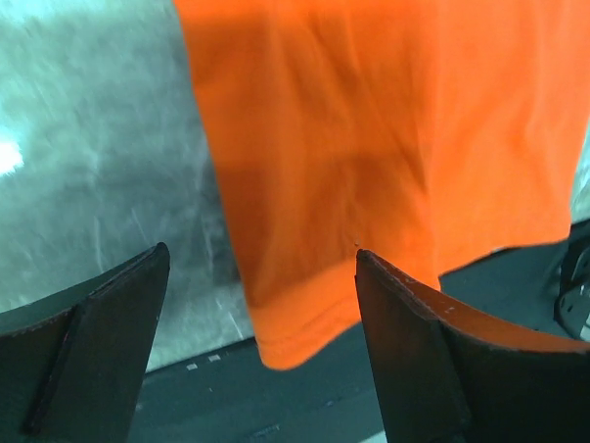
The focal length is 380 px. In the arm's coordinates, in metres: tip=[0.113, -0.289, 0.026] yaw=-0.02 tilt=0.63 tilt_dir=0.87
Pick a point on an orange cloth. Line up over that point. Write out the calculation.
Orange cloth: pixel (397, 115)
Spot straight below the gripper: (250, 244)
Gap right in the picture ≈ 0.068 m
Gap up in the picture ≈ 0.048 m
Picture right, in the arm's axes = (cos(yaw), sin(yaw)) = (cos(-0.02), sin(-0.02)) = (1.000, -0.020)
Picture up, in the arm's axes = (-sin(yaw), cos(yaw)) = (0.020, 1.000)
Move = gap right * picture right + gap up * picture up = 0.068 * (1.000, -0.020) + 0.048 * (0.020, 1.000) = (0.069, 0.047) m
Goal = tip + move = (0.113, -0.289) + (0.069, 0.047) = (0.182, -0.242) m
Distance to move = sqrt(0.069^2 + 0.047^2) = 0.083 m
Lined up to begin with (within 0.02 m)? 0.083 >= 0.02, so no
